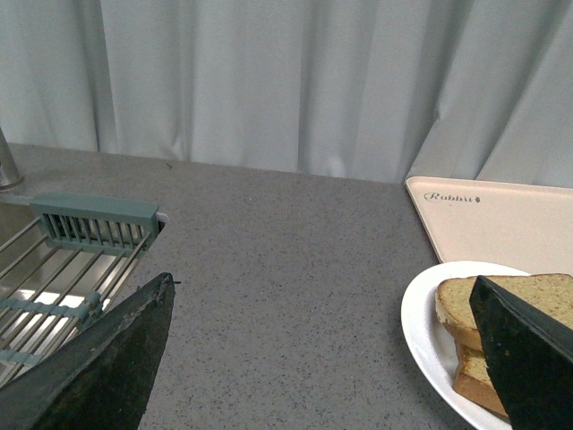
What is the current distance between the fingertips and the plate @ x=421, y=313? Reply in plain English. Around 30.7 cm, I'd say.
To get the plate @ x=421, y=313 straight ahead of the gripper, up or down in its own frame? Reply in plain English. Move the gripper down.
